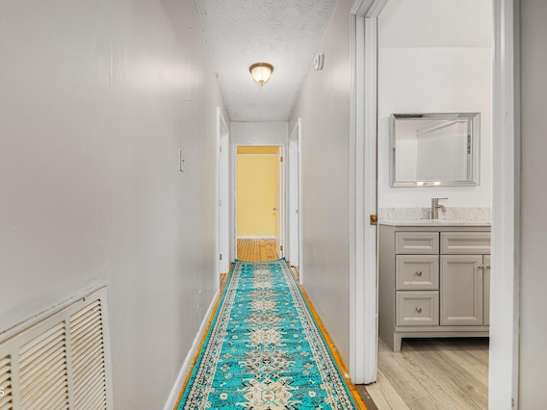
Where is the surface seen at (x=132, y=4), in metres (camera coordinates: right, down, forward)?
(-0.48, -0.68, 1.05)

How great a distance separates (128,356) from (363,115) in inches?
60.4

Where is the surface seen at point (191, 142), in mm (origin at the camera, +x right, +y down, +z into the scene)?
(-523, -393, 1976)

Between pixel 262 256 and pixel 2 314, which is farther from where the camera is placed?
pixel 262 256

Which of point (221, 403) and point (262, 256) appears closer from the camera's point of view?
point (221, 403)

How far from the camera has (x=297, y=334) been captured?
2362 mm

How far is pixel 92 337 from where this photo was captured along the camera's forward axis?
709mm

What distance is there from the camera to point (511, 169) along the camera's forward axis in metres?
0.71

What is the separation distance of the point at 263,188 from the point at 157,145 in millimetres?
7108

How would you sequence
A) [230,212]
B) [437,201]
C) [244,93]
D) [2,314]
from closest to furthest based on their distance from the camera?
[2,314], [437,201], [244,93], [230,212]

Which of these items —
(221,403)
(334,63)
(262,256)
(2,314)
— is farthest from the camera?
(262,256)

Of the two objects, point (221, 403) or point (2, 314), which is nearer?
point (2, 314)

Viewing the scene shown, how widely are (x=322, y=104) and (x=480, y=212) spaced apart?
1598 mm

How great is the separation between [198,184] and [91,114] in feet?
4.82

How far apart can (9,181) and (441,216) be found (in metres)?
2.84

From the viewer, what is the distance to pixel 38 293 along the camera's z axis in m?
0.58

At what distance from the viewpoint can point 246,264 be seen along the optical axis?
496 cm

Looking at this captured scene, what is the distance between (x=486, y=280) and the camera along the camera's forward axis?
7.16 ft

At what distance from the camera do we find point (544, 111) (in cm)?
65

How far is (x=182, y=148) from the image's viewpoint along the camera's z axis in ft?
5.69

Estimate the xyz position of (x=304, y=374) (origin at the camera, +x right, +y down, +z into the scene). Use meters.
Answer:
(0.18, 0.96, 1.80)

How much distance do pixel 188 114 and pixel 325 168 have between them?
1112 millimetres

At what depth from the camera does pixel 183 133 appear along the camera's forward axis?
1763 mm
